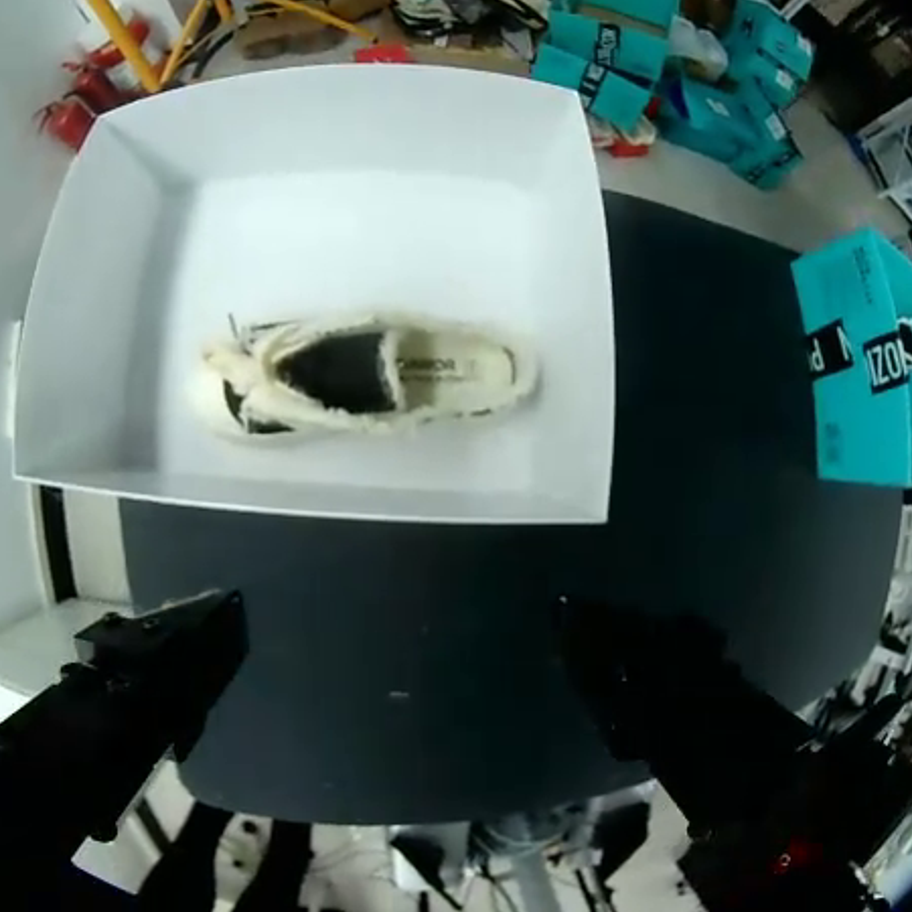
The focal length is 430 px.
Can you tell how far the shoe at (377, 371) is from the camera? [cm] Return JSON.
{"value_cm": 27.3}
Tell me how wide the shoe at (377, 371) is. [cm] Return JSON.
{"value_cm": 7.3}
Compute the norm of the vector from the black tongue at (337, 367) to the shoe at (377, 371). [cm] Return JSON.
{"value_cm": 2.9}
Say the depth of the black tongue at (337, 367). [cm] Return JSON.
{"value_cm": 28.1}
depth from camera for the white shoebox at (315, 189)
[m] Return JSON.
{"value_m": 0.337}
